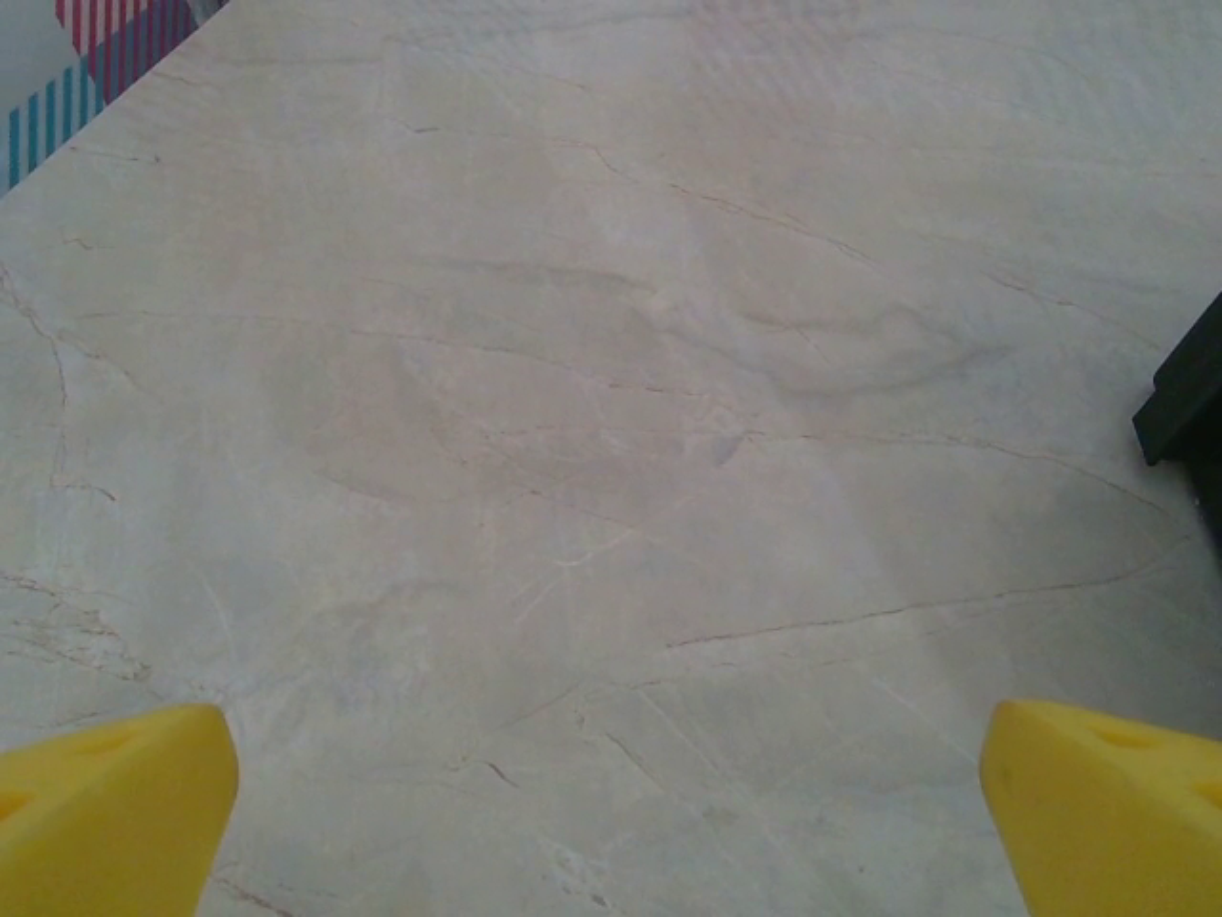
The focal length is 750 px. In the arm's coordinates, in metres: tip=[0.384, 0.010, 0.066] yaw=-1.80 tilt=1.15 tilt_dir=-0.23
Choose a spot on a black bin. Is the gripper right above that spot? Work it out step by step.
Black bin: at (1188, 402)
Going straight down, the gripper lands at: (606, 840)
Offset right in the picture ≈ 0.130 m
Offset up in the picture ≈ 0.082 m
Picture right, in the arm's axes = (cos(yaw), sin(yaw)) = (cos(-1.80), sin(-1.80)) = (-0.227, -0.974)
Picture up, in the arm's axes = (-sin(yaw), cos(yaw)) = (0.974, -0.227)
Move = offset right × picture right + offset up × picture up = 0.130 × (-0.227, -0.974) + 0.082 × (0.974, -0.227) = (0.050, -0.145) m
Target = tip + move = (0.384, 0.010) + (0.050, -0.145) = (0.434, -0.135) m
Distance to move = √(0.050² + (-0.145)²) = 0.153 m
Lined up (within 0.02 m)? 0.153 ≥ 0.02, so no
